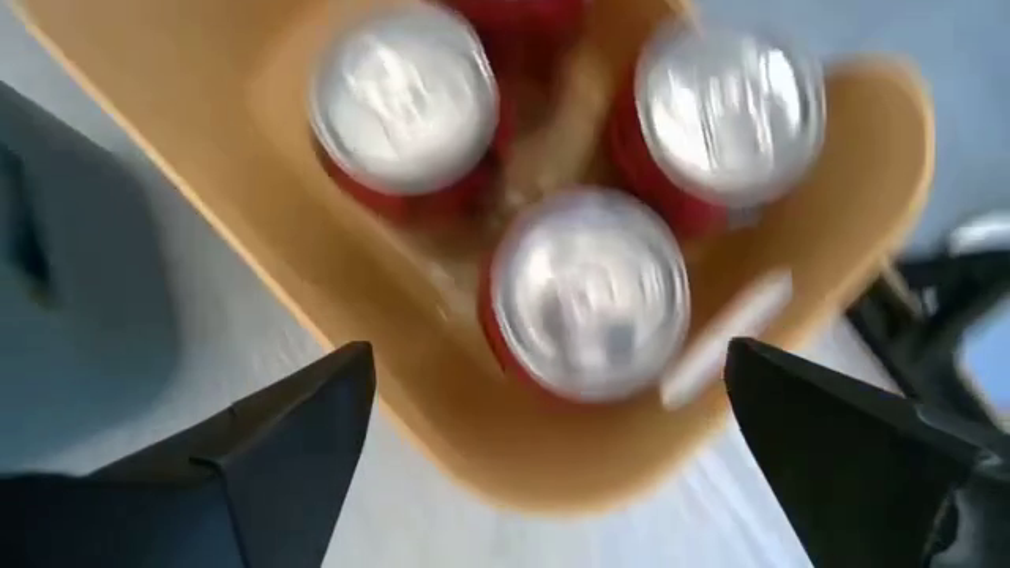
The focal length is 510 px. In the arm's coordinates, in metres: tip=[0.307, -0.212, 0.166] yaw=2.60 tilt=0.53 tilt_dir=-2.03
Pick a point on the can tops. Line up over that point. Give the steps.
Can tops: pixel (584, 292)
Spot straight below the gripper: (546, 369)
Offset right in the picture ≈ 0.011 m
Offset up in the picture ≈ 0.023 m
Picture right, in the arm's axes = (cos(yaw), sin(yaw)) = (cos(2.60), sin(2.60)) = (-0.857, 0.516)
Picture up, in the arm's axes = (-sin(yaw), cos(yaw)) = (-0.516, -0.857)
Move = offset right × picture right + offset up × picture up = 0.011 × (-0.857, 0.516) + 0.023 × (-0.516, -0.857) = (-0.021, -0.014) m
Goal = tip + move = (0.307, -0.212) + (-0.021, -0.014) = (0.286, -0.226) m
Length of the move = √((-0.021)² + (-0.014)²) = 0.025 m
Lined up before moving (within 0.02 m)? 0.025 ≥ 0.02, so no
